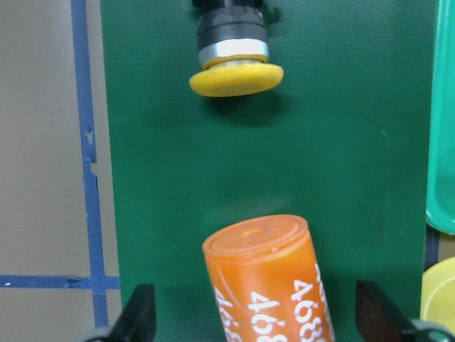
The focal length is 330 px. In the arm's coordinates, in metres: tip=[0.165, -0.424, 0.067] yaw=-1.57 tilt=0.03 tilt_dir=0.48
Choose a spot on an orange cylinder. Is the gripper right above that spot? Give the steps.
Orange cylinder: pixel (263, 268)
Going straight down, the gripper lands at: (253, 290)
Gap right in the picture ≈ 0.002 m
Gap up in the picture ≈ 0.025 m
Picture right, in the arm's axes = (cos(yaw), sin(yaw)) = (cos(-1.57), sin(-1.57)) = (0.001, -1.000)
Picture up, in the arm's axes = (-sin(yaw), cos(yaw)) = (1.000, 0.001)
Move = gap right × picture right + gap up × picture up = 0.002 × (0.001, -1.000) + 0.025 × (1.000, 0.001) = (0.025, -0.002) m
Goal = tip + move = (0.165, -0.424) + (0.025, -0.002) = (0.190, -0.426) m
Length of the move = √(0.025² + (-0.002)²) = 0.025 m
Lined up (within 0.02 m)? 0.025 ≥ 0.02, so no
